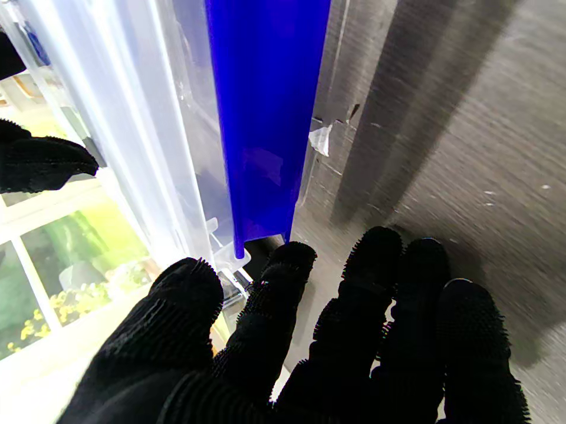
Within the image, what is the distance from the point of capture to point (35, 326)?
43.2 cm

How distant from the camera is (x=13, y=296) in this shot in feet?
1.502

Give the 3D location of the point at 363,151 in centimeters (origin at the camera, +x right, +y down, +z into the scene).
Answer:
(2.8, -2.1, 11.3)

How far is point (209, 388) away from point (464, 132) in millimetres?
84

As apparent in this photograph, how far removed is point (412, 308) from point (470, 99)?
0.067m

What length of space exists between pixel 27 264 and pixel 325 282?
1.683 feet

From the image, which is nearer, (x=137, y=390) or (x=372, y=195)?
(x=137, y=390)

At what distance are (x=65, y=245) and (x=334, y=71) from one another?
0.565m

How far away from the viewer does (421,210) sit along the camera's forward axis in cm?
10.5

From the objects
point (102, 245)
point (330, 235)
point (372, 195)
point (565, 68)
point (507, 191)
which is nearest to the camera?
point (565, 68)

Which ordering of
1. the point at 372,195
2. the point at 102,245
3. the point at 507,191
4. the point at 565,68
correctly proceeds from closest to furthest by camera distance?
the point at 565,68 → the point at 507,191 → the point at 372,195 → the point at 102,245

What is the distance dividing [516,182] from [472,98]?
23 millimetres

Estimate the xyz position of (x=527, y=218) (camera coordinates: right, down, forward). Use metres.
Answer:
(0.062, 0.002, 0.078)

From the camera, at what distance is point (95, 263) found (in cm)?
50.7

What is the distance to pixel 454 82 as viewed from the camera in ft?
0.252

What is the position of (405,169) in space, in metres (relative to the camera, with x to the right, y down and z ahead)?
(0.039, -0.013, 0.102)

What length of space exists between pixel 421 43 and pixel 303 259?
86 mm

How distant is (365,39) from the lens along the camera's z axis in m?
0.090

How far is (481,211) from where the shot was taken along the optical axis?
0.288 ft

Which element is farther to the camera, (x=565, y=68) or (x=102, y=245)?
(x=102, y=245)

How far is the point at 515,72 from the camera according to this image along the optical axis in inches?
2.60

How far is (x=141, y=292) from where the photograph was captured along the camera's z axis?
48.3cm
